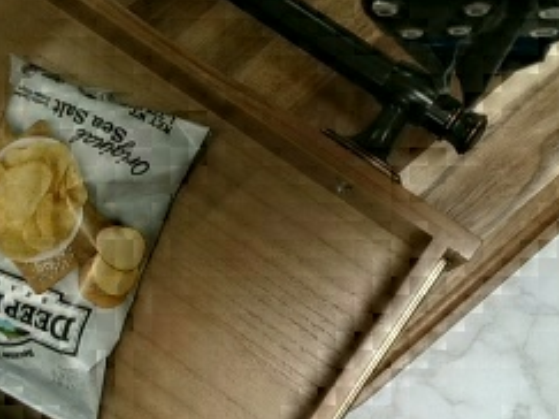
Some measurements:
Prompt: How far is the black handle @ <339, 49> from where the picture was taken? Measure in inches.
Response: About 15.0in.

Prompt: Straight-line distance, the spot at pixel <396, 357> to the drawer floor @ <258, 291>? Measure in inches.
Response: About 3.6in.

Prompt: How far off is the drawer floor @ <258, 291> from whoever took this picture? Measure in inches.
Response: About 16.5in.

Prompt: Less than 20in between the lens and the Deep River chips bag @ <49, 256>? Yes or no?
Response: Yes.

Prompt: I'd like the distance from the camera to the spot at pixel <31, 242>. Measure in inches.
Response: About 15.6in.

